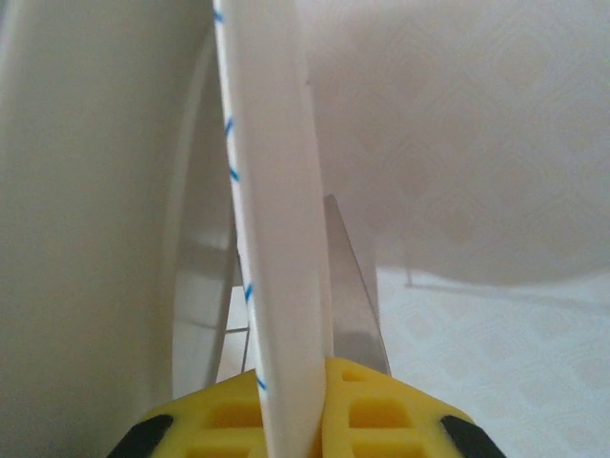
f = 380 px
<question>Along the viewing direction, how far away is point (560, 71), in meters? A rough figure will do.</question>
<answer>0.20 m.</answer>
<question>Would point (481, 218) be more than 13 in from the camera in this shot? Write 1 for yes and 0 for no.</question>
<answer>0</answer>
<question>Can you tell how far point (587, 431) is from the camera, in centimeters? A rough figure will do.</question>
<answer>29 cm.</answer>
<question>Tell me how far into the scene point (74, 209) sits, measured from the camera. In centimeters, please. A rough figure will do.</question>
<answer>6 cm.</answer>
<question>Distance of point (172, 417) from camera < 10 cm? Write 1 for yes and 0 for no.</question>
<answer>1</answer>
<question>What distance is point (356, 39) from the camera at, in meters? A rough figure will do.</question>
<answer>0.25 m.</answer>
